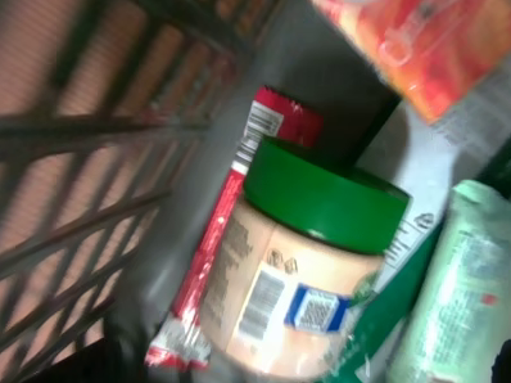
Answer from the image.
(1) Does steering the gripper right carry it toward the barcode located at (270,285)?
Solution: no
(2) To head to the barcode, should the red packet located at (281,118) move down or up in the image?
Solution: down
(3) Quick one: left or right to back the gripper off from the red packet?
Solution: right
